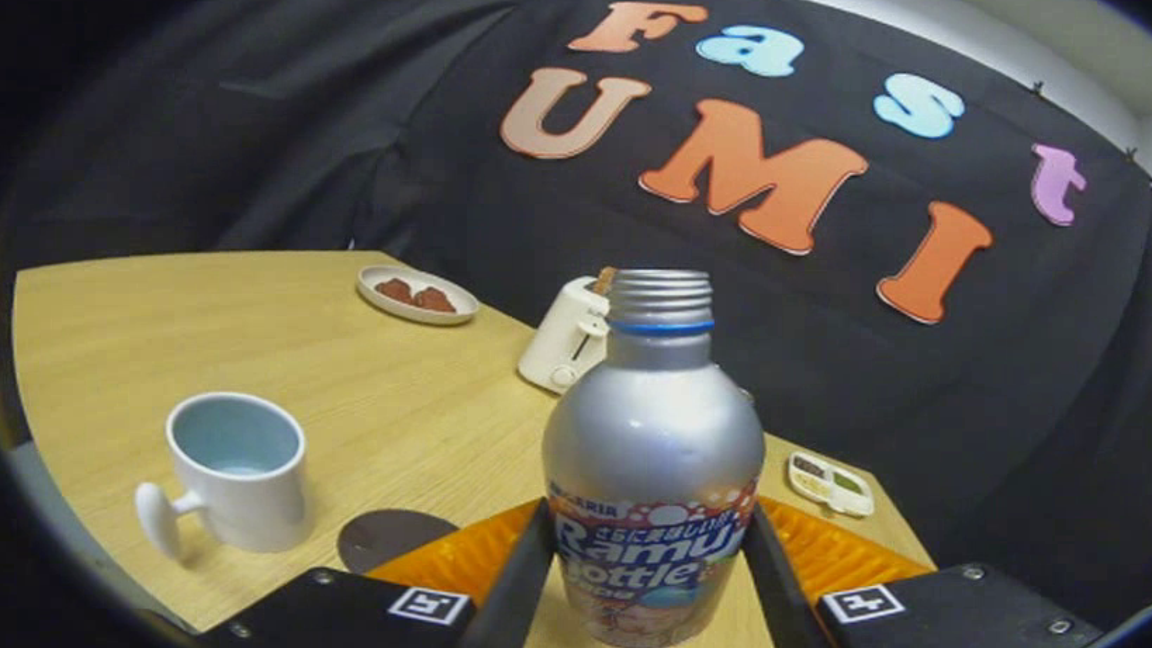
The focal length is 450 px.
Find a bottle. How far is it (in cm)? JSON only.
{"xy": [651, 454], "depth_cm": 10.6}
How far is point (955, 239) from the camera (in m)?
0.682
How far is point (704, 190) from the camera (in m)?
0.813
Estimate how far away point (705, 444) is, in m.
0.108
